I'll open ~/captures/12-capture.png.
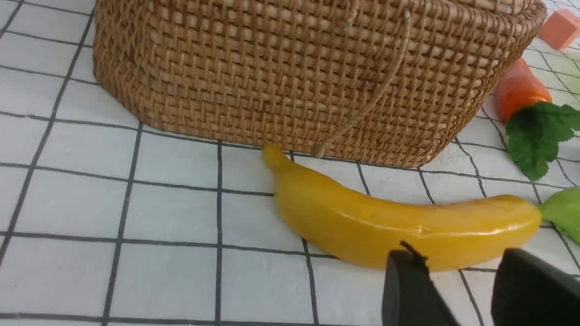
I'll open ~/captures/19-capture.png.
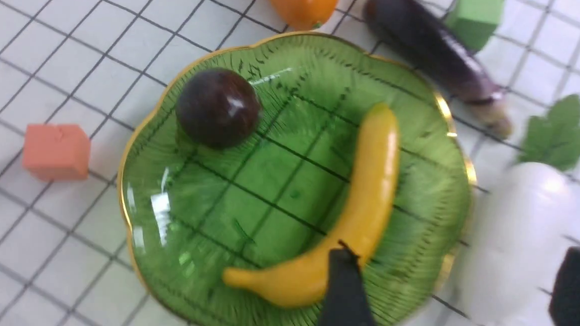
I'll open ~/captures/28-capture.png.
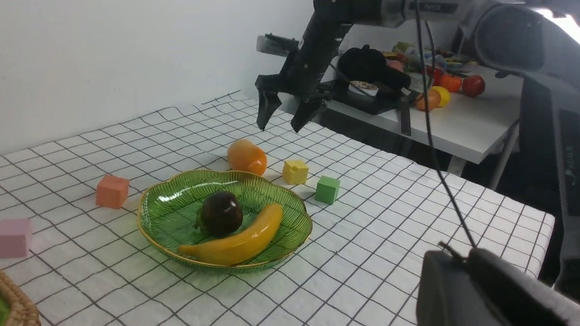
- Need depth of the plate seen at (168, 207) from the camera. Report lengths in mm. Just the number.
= 704
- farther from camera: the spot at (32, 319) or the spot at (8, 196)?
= spot at (8, 196)
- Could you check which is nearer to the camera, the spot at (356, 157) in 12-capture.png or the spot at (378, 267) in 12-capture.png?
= spot at (378, 267) in 12-capture.png
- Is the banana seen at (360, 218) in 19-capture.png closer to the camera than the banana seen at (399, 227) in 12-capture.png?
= no
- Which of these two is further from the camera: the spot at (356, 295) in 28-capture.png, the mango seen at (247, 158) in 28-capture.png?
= mango seen at (247, 158) in 28-capture.png
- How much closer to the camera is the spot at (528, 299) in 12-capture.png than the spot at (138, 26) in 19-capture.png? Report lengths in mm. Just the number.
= 309
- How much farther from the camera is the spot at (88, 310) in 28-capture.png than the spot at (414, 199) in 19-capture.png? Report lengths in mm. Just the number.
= 177
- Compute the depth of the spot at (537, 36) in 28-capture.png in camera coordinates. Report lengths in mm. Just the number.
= 451
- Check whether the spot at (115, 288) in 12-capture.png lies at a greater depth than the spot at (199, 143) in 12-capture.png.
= no
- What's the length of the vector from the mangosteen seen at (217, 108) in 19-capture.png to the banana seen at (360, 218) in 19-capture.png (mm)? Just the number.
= 120
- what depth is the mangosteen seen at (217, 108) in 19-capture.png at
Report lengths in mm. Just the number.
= 301
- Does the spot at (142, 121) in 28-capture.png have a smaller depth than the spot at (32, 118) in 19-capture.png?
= no
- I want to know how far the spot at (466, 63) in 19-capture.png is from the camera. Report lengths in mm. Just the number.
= 347
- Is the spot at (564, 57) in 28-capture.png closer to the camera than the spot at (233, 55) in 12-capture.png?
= no
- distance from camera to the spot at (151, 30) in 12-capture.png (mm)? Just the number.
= 231
